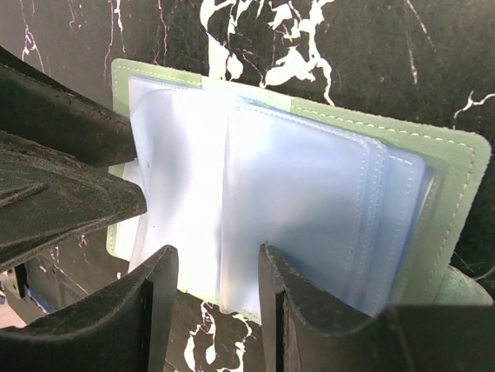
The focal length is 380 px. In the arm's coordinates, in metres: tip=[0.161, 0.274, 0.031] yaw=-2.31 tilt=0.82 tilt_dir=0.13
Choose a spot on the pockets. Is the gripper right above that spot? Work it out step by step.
Pockets: at (301, 196)
Where the gripper would land: (232, 244)
Gap right in the picture ≈ 0.030 m
Gap up in the picture ≈ 0.028 m
Picture right, in the arm's axes = (cos(yaw), sin(yaw)) = (cos(-2.31), sin(-2.31)) = (-0.674, -0.739)
Picture up, in the arm's axes = (-sin(yaw), cos(yaw)) = (0.739, -0.674)
Move = gap right × picture right + gap up × picture up = 0.030 × (-0.674, -0.739) + 0.028 × (0.739, -0.674) = (0.000, -0.041) m
New position = tip + move = (0.161, 0.274) + (0.000, -0.041) = (0.161, 0.233) m
Distance to move = √(0.000² + (-0.041)²) = 0.041 m
Lined up (within 0.02 m)? 0.041 ≥ 0.02, so no
